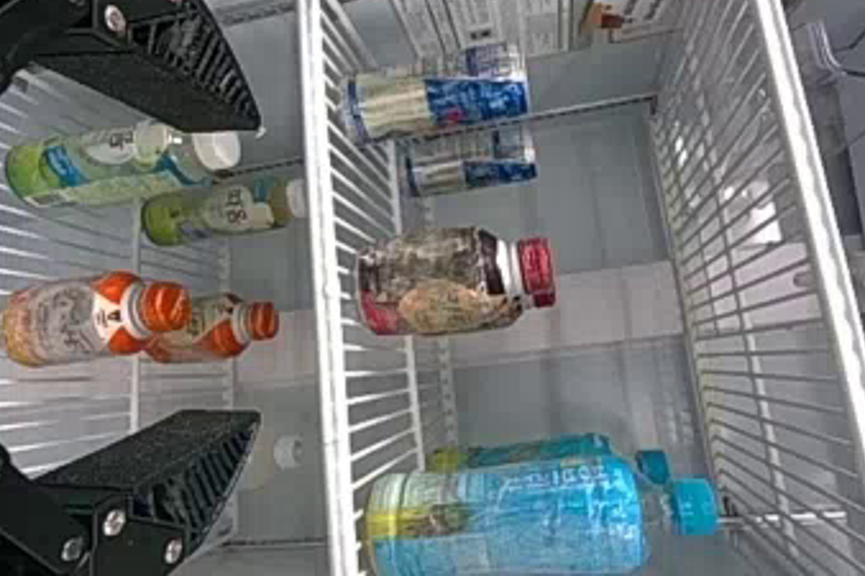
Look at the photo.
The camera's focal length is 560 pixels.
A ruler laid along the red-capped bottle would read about 13.0 cm.
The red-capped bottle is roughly 6.8 cm across.
